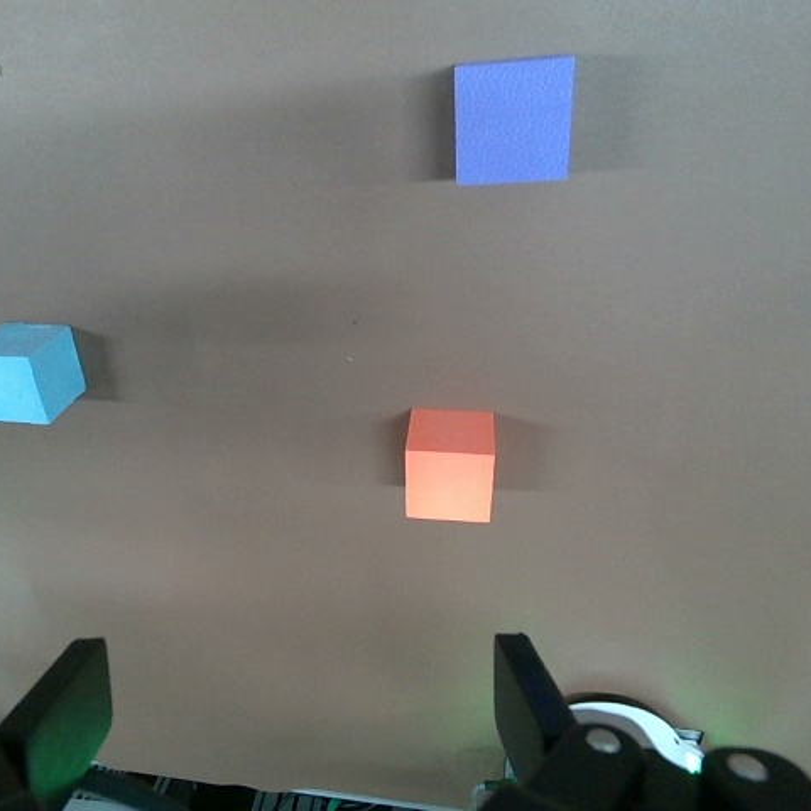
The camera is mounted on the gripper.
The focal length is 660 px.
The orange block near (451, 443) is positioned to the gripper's right.
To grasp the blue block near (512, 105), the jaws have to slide right.
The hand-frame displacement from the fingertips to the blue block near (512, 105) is 10.2 cm right, 19.9 cm up and 20.8 cm forward.
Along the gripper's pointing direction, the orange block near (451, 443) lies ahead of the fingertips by 31.1 cm.
